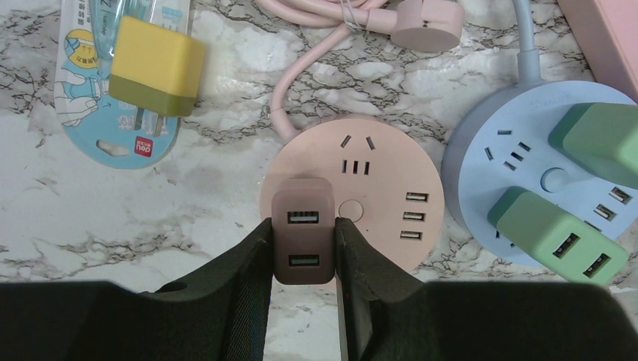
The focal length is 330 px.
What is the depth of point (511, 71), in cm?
19.4
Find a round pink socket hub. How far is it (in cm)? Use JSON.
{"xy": [353, 150], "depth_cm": 17.9}
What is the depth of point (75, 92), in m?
0.205
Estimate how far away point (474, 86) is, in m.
0.197
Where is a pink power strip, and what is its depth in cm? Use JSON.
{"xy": [601, 19], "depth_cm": 16.2}
